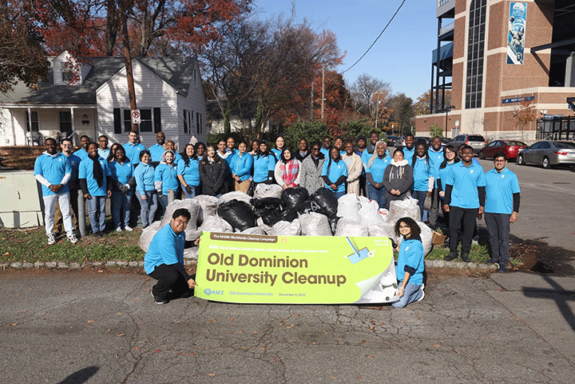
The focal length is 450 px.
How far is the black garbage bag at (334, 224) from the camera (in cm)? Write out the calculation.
Endpoints: (338, 217), (332, 235)
Physical size ≈ 33.7 cm
Size in the image = √((338 − 332)² + (235 − 217)²) = 19 px
Distance = focal length × physical size ÷ size in the image = 450 × 33.7 ÷ 19 = 798.2 cm
